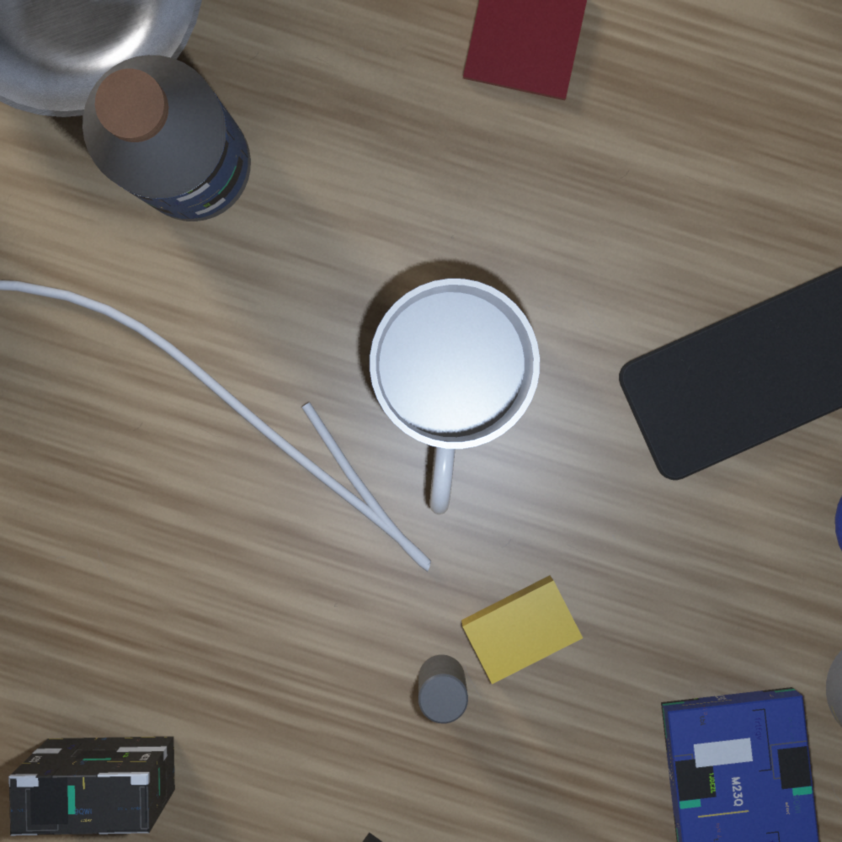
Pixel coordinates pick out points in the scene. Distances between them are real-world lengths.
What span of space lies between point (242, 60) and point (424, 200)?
12.7cm

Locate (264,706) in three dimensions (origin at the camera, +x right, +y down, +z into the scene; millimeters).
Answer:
(-87, 159, 917)

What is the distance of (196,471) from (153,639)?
0.096m

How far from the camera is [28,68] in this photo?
0.897m

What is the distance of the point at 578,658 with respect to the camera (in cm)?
91.7

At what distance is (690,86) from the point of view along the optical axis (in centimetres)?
90.9

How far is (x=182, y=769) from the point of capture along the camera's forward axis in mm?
918

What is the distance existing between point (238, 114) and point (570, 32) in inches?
7.38

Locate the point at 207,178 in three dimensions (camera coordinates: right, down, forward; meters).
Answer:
(-0.103, -0.117, 0.794)

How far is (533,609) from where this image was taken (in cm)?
89.1

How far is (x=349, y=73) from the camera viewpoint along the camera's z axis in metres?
0.908

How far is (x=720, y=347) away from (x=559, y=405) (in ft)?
0.307

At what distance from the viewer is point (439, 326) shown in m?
0.908

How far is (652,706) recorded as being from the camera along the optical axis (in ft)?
3.011
